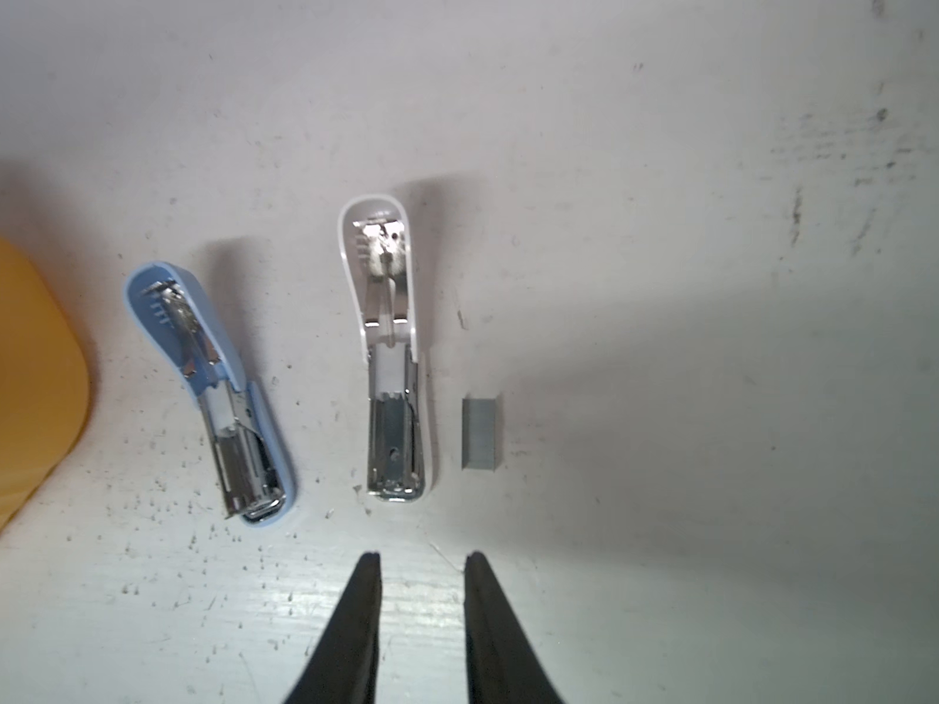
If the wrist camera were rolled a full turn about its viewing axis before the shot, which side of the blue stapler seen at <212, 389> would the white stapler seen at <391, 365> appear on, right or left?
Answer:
right
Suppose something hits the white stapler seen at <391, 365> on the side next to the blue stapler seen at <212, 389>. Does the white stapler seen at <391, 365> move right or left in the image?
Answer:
right
